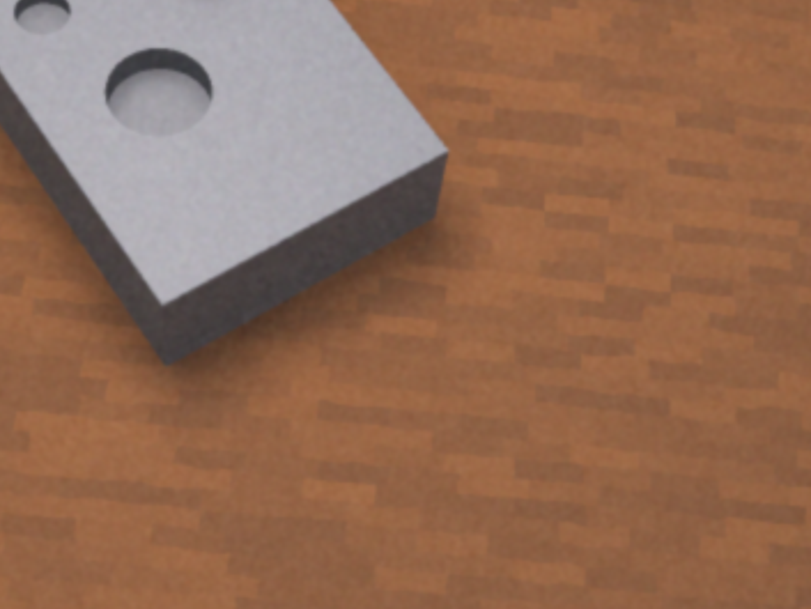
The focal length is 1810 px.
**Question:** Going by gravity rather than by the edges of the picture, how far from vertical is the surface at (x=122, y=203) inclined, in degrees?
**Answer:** approximately 90 deg

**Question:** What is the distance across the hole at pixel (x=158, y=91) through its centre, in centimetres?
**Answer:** approximately 4.5cm

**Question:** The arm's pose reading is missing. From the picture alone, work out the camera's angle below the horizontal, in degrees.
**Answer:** approximately 62 deg

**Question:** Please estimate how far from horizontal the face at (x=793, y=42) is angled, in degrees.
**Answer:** approximately 0 deg

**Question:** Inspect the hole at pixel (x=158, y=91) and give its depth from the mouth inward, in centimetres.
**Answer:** approximately 1.6cm

